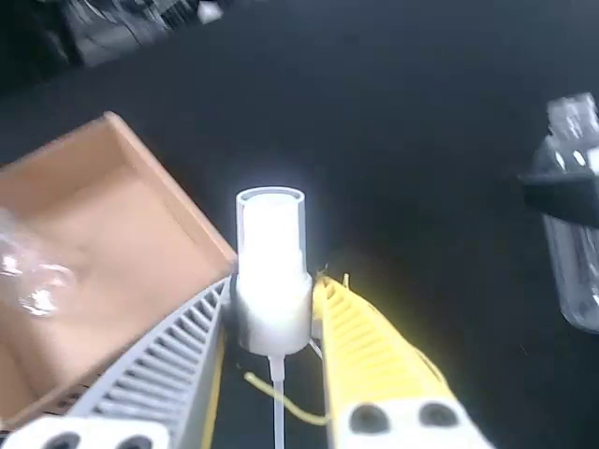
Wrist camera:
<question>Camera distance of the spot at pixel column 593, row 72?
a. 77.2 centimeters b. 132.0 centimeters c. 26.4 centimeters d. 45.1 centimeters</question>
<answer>d.</answer>
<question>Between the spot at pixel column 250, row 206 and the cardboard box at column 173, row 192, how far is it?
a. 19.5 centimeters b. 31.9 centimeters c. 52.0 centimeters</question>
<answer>a.</answer>
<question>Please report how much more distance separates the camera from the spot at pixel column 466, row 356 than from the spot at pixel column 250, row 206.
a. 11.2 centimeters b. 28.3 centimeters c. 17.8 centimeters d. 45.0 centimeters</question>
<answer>c.</answer>
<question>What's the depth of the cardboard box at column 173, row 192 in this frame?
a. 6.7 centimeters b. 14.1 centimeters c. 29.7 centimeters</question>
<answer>c.</answer>
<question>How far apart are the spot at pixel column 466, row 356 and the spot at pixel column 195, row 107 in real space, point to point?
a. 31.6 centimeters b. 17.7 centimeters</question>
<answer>a.</answer>
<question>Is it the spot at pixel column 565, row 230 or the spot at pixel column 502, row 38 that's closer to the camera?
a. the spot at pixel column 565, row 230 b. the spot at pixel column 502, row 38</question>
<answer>a.</answer>
